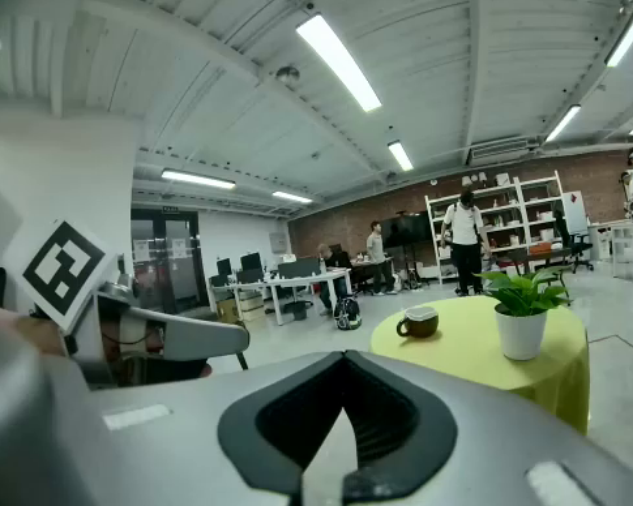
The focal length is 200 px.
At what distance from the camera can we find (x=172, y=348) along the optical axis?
11.7 cm

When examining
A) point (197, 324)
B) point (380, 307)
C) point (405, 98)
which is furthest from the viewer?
point (380, 307)

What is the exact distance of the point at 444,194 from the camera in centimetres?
395.9

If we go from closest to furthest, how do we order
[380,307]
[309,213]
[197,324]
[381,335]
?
[197,324]
[381,335]
[380,307]
[309,213]

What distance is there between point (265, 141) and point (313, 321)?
2.967 meters

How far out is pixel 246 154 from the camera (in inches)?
121.89

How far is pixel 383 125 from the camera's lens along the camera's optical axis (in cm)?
265.6

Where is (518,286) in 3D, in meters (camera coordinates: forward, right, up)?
(0.251, 0.373, -0.063)

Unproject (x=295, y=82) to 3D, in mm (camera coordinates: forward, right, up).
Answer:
(1767, -281, 1842)

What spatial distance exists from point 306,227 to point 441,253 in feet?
13.422

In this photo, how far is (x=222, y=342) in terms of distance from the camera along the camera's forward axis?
142 mm

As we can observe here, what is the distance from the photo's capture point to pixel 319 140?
9.746 ft

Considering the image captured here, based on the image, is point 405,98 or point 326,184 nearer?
point 405,98

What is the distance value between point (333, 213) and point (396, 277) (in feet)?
9.119

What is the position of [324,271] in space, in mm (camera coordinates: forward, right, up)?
(2685, 104, -260)

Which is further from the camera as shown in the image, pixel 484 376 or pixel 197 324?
pixel 484 376

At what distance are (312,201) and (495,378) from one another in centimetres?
526.0

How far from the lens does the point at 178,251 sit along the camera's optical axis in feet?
14.360

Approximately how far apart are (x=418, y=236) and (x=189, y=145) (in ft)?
15.467

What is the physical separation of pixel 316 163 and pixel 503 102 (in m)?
3.434

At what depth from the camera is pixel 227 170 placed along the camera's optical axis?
3.486m

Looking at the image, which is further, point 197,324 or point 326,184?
point 326,184

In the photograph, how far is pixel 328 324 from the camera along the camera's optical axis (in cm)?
285.6
